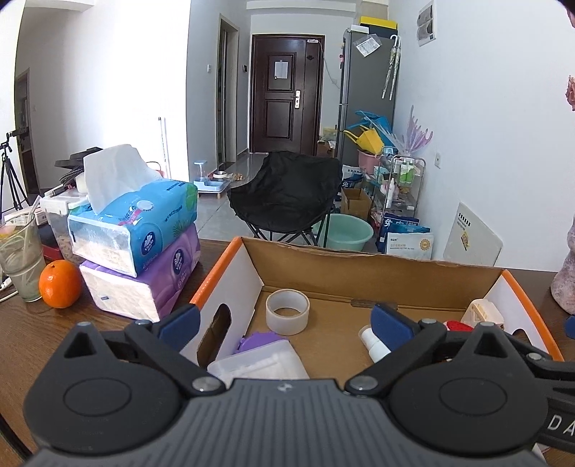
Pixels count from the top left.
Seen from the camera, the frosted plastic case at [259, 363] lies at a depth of 162 millimetres.
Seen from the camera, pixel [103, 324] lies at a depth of 238 millimetres.
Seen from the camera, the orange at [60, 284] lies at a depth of 229 millimetres.
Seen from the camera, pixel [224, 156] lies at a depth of 3450 millimetres.
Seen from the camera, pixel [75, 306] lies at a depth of 251 millimetres.
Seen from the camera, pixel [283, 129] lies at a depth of 4116 millimetres.
